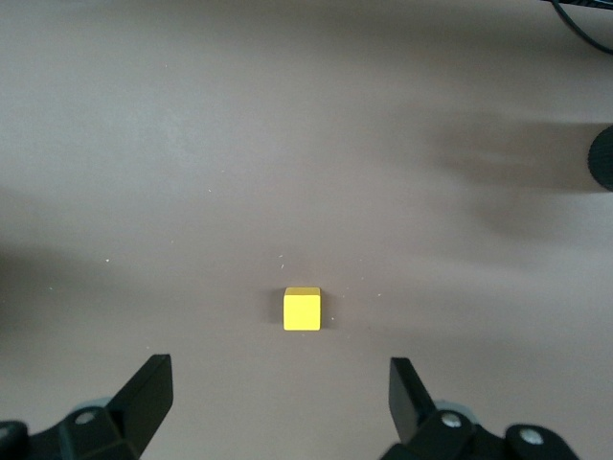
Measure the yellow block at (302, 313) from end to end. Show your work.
Real span ≈ 5.7 cm
Endpoints: (302, 287), (302, 330)
Span in pixels = 330 - 287 = 43 px
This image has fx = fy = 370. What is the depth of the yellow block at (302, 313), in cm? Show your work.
Depth = focal length · real span / span in pixels = 370 · 5.7 / 43 = 49.0 cm
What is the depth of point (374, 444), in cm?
57.1
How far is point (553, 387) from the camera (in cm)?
54.9
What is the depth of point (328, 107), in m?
0.527
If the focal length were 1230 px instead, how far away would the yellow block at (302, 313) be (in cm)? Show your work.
Depth = focal length · real span / span in pixels = 1230 · 5.7 / 43 = 163.0 cm
